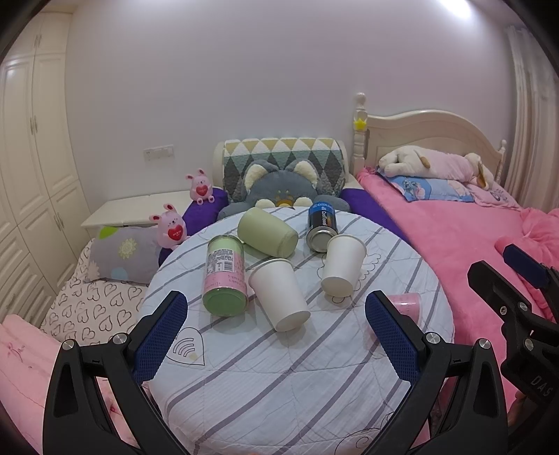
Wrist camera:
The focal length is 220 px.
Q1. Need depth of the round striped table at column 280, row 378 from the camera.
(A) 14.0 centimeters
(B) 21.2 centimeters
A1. B

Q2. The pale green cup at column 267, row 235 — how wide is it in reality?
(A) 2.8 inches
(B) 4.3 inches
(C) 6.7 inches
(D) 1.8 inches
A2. A

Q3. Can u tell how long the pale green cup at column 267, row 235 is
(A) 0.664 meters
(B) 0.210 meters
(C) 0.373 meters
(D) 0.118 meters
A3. D

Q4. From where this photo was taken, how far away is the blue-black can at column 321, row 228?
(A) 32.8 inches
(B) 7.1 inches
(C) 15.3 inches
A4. C

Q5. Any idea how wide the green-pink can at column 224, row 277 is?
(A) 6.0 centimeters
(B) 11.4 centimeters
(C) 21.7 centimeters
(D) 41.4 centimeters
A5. A

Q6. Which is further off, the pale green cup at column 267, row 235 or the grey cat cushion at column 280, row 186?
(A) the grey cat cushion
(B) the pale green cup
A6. A

